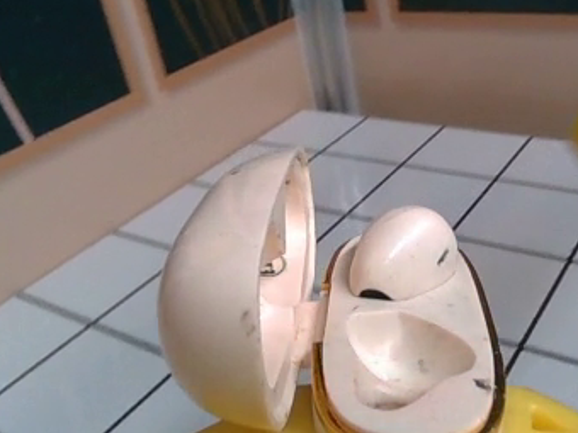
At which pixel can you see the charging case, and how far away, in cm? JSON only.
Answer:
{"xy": [407, 360], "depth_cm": 8.2}

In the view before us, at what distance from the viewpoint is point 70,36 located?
1.938 feet

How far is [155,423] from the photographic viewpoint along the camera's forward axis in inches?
16.89

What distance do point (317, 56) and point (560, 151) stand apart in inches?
13.27

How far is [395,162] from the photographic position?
2.188ft

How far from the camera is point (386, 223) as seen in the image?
0.10 m

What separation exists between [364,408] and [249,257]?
0.02 metres

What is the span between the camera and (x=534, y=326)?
425 millimetres

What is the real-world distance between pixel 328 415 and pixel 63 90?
0.57 meters

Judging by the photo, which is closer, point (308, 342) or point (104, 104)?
point (308, 342)

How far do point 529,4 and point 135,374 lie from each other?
510 millimetres

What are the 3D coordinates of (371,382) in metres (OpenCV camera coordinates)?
(0.010, 0.019, 0.077)

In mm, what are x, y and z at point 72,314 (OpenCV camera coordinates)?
(-165, 75, 550)

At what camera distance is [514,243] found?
50.8 centimetres

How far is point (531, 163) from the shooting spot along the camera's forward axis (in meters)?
0.61

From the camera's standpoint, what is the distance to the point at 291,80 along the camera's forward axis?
821mm

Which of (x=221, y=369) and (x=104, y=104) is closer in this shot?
(x=221, y=369)

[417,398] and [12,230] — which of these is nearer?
[417,398]
